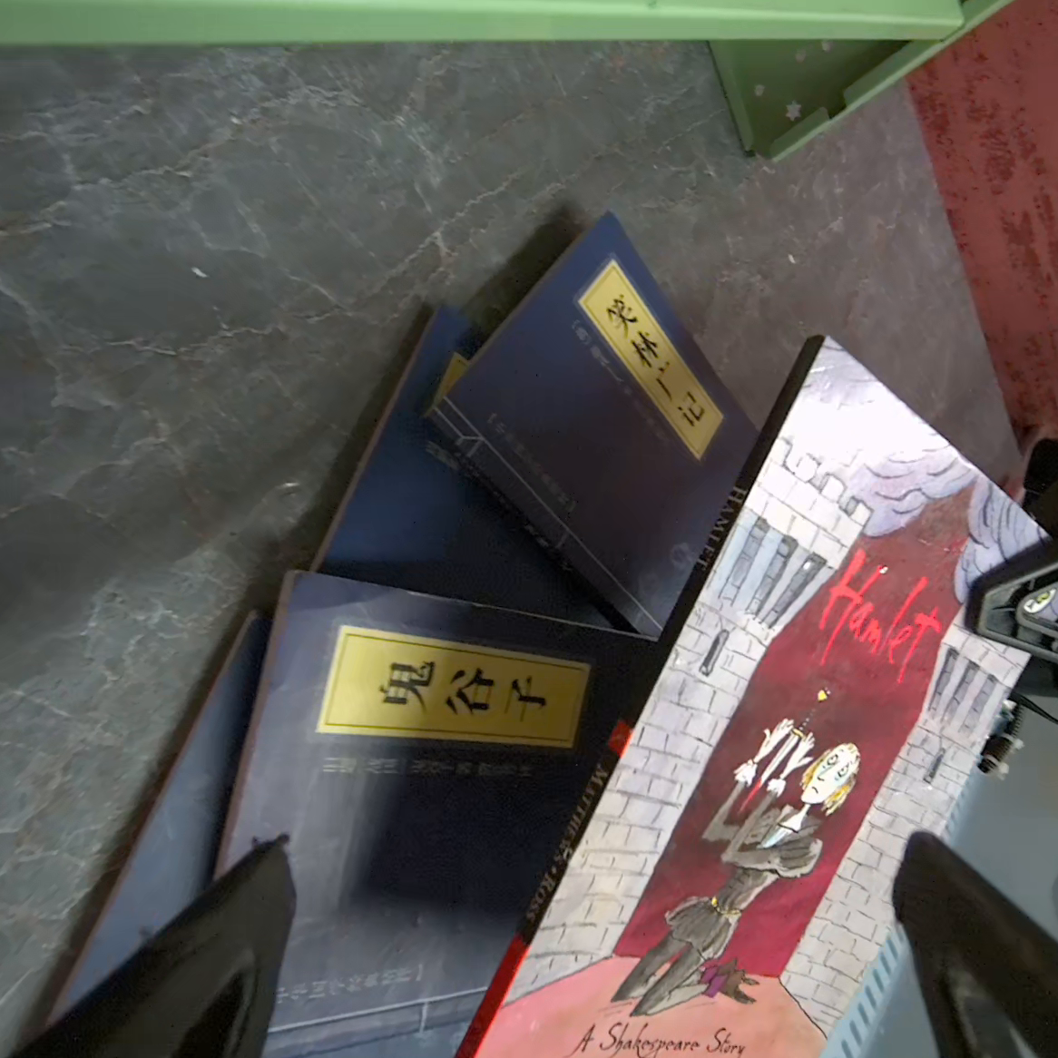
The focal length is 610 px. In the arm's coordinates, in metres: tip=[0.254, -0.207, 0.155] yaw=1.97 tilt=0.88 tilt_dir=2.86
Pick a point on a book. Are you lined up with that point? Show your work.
Book: at (587, 415)
Where the gripper would land if it went straight down: (364, 754)
Offset right in the picture ~ 0.086 m
Offset up in the picture ~ 0.120 m
Picture right, in the arm's axes = (cos(yaw), sin(yaw)) = (cos(1.97), sin(1.97)) = (-0.389, 0.921)
Picture up, in the arm's axes = (-sin(yaw), cos(yaw)) = (-0.921, -0.389)
Move = offset right * picture right + offset up * picture up = 0.086 * (-0.389, 0.921) + 0.120 * (-0.921, -0.389) = (-0.144, 0.033) m
Goal = tip + move = (0.254, -0.207) + (-0.144, 0.033) = (0.110, -0.174) m
Length of the move = sqrt((-0.144)**2 + 0.033**2) = 0.148 m
Lined up (within 0.02 m)? 0.148 >= 0.02, so no
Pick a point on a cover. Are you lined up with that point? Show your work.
Cover: at (435, 720)
Where the gripper would land if it went straight down: (364, 754)
Offset right in the picture ~ 0.022 m
Offset up in the picture ~ 0.008 m
Picture right, in the arm's axes = (cos(yaw), sin(yaw)) = (cos(1.97), sin(1.97)) = (-0.389, 0.921)
Picture up, in the arm's axes = (-sin(yaw), cos(yaw)) = (-0.921, -0.389)
Move = offset right * picture right + offset up * picture up = 0.022 * (-0.389, 0.921) + 0.008 * (-0.921, -0.389) = (-0.016, 0.017) m
Goal = tip + move = (0.254, -0.207) + (-0.016, 0.017) = (0.238, -0.190) m
Length of the move = sqrt((-0.016)**2 + 0.017**2) = 0.023 m
Lined up (within 0.02 m)? 0.023 >= 0.02, so no
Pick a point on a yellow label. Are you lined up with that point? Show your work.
Yellow label: at (612, 301)
Where the gripper would land if it went straight down: (364, 754)
Offset right in the picture ~ 0.099 m
Offset up in the picture ~ 0.172 m
Picture right, in the arm's axes = (cos(yaw), sin(yaw)) = (cos(1.97), sin(1.97)) = (-0.389, 0.921)
Picture up, in the arm's axes = (-sin(yaw), cos(yaw)) = (-0.921, -0.389)
Move = offset right * picture right + offset up * picture up = 0.099 * (-0.389, 0.921) + 0.172 * (-0.921, -0.389) = (-0.197, 0.024) m
Goal = tip + move = (0.254, -0.207) + (-0.197, 0.024) = (0.057, -0.183) m
Length of the move = sqrt((-0.197)**2 + 0.024**2) = 0.198 m
Lined up (within 0.02 m)? 0.198 >= 0.02, so no
